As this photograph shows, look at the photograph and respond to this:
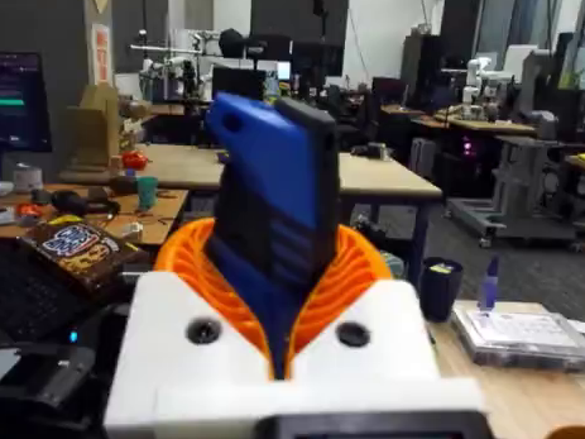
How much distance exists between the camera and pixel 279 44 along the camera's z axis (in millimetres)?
5655

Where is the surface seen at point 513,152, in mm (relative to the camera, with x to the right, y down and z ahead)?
(1702, -521, 3674)

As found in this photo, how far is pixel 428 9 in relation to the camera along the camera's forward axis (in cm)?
611.1

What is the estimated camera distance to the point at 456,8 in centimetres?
581.9

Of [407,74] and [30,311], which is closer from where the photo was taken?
[30,311]

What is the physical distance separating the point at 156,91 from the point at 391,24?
3.39m

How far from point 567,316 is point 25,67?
111.85 inches

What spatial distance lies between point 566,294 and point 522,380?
2.50 m

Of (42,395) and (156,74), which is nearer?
(42,395)

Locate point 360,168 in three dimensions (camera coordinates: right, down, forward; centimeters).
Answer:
(36.7, -27.7, 253.9)

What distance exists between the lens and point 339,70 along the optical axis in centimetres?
604.9

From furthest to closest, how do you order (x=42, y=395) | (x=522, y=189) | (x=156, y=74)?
(x=156, y=74)
(x=522, y=189)
(x=42, y=395)

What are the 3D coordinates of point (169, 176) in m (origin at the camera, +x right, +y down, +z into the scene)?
(-0.559, -0.196, 2.070)

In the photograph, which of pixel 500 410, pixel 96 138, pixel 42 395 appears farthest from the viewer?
pixel 96 138

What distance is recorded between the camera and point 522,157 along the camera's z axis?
362.6 centimetres

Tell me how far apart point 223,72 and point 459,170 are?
2466 millimetres

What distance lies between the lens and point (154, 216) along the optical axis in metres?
1.59

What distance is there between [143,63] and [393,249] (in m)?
4.03

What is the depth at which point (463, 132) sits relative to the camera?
4.53m

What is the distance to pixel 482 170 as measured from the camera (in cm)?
447.8

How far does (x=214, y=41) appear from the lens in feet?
18.58

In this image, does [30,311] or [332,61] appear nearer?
[30,311]

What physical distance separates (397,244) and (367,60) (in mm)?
4682
